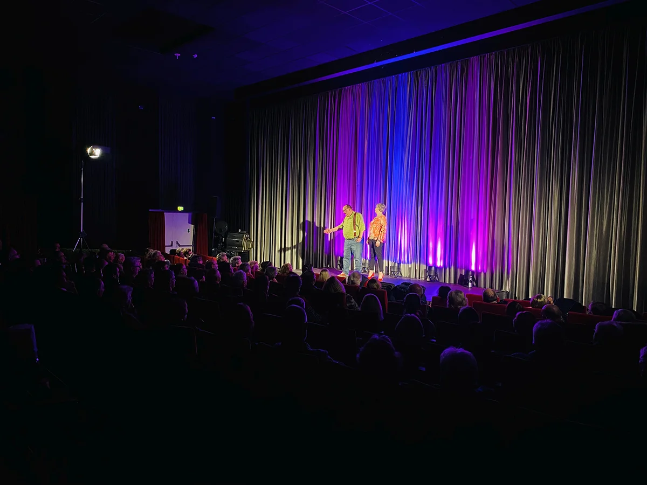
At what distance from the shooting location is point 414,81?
436 inches

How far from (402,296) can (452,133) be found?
5.29m

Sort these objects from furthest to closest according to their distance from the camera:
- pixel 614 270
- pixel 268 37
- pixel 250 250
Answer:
1. pixel 250 250
2. pixel 268 37
3. pixel 614 270

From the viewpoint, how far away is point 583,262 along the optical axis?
26.8 ft

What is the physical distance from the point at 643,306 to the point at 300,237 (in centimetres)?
871

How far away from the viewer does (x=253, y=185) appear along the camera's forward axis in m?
15.2

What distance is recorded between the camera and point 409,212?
11.3 metres

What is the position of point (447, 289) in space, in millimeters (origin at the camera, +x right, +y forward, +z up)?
(1755, 6602, -669)

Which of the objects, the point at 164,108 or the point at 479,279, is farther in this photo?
the point at 164,108

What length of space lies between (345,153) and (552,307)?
888 centimetres

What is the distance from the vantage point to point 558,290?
8406 mm

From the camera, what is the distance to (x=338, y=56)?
1103cm

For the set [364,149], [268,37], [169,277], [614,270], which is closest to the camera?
[169,277]

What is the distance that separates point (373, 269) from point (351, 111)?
4.23 m

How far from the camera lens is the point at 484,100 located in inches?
383

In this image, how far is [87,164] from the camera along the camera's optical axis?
13.1 metres

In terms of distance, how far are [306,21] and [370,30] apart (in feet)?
4.40

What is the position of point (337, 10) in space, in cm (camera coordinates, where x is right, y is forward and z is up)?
(25, 834, 416)

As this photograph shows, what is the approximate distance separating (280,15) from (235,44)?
194cm

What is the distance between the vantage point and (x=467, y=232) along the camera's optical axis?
33.1ft

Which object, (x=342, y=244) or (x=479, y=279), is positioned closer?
(x=479, y=279)

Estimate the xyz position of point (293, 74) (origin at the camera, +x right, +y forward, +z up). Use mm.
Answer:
(-831, 12688, 4579)

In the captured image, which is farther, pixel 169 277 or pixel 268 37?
pixel 268 37
